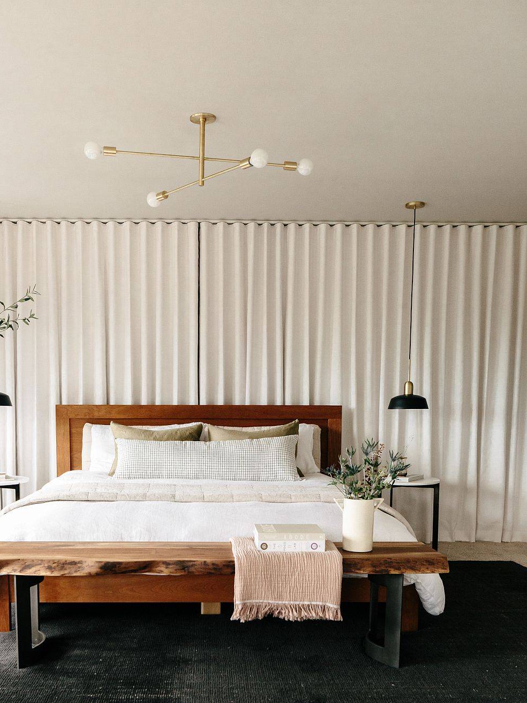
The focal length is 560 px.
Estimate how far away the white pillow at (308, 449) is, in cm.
429.3
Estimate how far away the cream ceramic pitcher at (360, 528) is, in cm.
236.5
